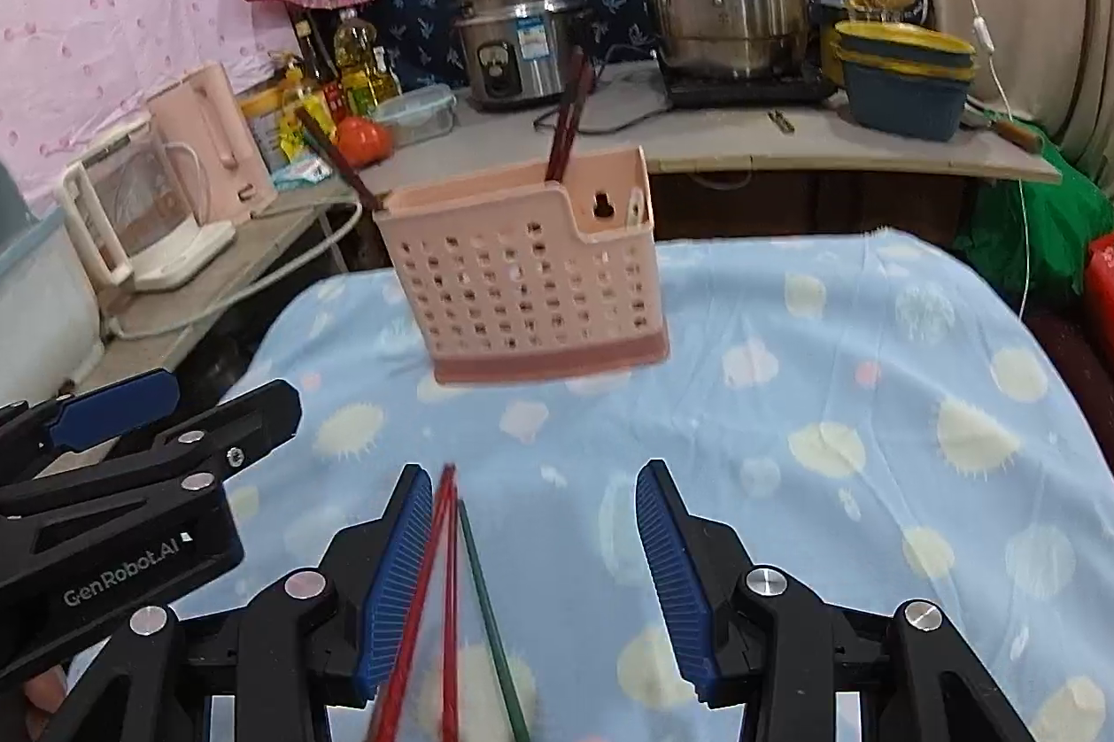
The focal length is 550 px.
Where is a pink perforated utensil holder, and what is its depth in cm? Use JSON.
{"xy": [528, 278], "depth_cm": 36.5}
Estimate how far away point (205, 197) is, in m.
0.670
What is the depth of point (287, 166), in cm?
93.8
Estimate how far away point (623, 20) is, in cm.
105.7
